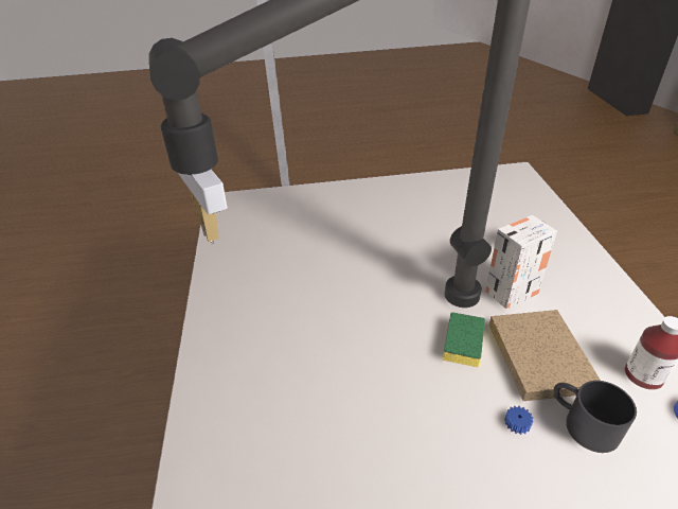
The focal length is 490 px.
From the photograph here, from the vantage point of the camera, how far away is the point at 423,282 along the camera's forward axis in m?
1.13

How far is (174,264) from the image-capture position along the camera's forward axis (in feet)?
7.99

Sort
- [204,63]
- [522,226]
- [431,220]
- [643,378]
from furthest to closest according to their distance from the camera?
[431,220], [522,226], [643,378], [204,63]

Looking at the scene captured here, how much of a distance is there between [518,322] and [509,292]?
0.07 m

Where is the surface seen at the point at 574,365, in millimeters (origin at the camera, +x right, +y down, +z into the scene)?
(435, 205, 900)

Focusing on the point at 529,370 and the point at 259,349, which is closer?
the point at 529,370

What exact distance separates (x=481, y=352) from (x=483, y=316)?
13.1 cm

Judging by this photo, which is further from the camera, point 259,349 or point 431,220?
point 431,220

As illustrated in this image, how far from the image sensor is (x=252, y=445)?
0.83 metres

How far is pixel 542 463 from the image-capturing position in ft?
2.58

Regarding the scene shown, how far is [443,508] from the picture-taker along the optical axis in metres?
0.74

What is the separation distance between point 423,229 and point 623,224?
177.1 cm

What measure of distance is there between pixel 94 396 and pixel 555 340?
1.66 meters

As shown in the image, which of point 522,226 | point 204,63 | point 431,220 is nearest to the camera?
point 204,63

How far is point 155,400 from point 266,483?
3.924 feet

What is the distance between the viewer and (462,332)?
3.180ft

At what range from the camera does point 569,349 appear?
36.57 inches

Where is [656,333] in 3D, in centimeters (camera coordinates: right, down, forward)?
(54.6, 13.6, 83.8)

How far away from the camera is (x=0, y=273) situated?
8.014ft

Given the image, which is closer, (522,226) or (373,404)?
(373,404)

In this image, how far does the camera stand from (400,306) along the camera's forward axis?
107.5 centimetres

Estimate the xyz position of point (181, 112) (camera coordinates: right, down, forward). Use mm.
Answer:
(-206, -186, 639)

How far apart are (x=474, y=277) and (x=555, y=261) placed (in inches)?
10.86
